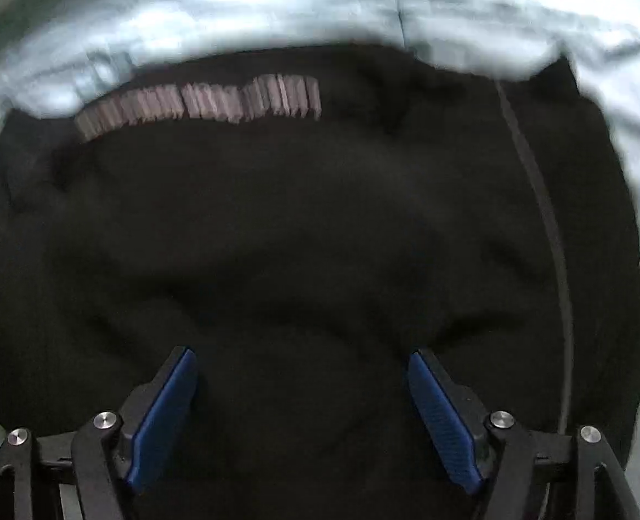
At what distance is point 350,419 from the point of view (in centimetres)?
11.2

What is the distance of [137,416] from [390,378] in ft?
0.286

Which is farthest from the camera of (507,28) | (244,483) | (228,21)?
(228,21)

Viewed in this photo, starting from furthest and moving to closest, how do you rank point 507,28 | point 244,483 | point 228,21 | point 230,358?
point 228,21, point 507,28, point 230,358, point 244,483

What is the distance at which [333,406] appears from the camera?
114 millimetres

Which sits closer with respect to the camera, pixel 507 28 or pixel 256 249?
pixel 256 249

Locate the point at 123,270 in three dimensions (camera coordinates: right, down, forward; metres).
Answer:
(-0.091, 0.005, 0.137)

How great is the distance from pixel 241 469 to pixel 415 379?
71 mm

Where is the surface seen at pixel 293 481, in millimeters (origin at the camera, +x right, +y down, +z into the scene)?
(-9, 79, 101)

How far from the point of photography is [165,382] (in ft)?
0.288

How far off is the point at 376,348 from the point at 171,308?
0.087 meters

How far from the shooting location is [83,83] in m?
0.314

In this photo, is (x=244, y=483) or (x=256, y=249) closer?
(x=244, y=483)

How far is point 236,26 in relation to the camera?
0.292 m

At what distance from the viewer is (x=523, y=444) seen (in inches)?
2.44

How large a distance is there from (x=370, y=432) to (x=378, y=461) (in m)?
0.012

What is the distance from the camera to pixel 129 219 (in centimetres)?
14.7

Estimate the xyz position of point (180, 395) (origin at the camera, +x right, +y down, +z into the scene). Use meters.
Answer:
(-0.043, 0.043, 0.093)

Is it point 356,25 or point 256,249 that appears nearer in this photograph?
point 256,249

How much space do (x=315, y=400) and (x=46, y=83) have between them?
0.561 metres

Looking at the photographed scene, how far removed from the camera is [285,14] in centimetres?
28.6

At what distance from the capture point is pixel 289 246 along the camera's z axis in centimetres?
13.8

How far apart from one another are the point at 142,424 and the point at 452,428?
8.0cm
